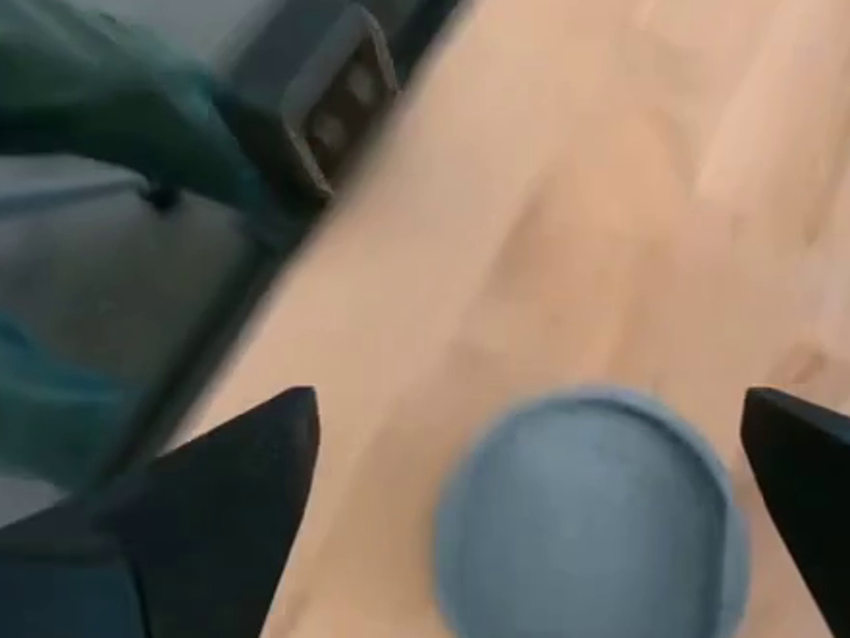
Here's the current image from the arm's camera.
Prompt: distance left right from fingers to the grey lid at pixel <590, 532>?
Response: right by 11 millimeters

